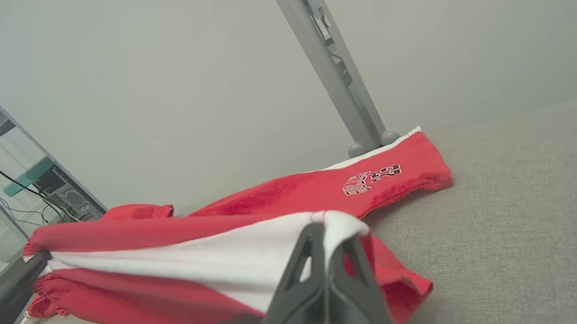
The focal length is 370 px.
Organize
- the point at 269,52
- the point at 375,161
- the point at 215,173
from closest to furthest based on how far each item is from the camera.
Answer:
the point at 375,161 → the point at 269,52 → the point at 215,173

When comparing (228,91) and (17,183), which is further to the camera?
(17,183)

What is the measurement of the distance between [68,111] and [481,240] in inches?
42.40

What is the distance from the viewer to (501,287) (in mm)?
201

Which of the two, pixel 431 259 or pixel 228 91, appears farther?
pixel 228 91

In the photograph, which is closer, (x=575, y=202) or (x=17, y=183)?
(x=575, y=202)

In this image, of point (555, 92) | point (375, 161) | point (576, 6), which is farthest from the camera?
point (555, 92)

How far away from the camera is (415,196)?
1.026 feet

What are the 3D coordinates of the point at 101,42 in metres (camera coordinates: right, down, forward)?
(-0.396, -0.255, 0.826)

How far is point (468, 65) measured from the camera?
57.4 cm

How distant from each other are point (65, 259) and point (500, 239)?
296 millimetres

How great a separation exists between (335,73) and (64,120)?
2.597 feet

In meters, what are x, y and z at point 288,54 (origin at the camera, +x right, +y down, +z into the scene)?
(0.001, -0.196, 0.683)

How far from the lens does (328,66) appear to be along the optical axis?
672mm

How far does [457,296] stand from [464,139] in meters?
0.192

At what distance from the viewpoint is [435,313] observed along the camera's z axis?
0.210 metres

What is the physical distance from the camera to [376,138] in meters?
0.733

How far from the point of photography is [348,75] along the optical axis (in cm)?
67.4

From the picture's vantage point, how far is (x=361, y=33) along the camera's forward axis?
0.616 metres

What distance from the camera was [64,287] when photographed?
26.9cm

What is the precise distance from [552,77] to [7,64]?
3.976 feet

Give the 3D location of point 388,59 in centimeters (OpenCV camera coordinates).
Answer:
(17.1, -17.5, 62.3)
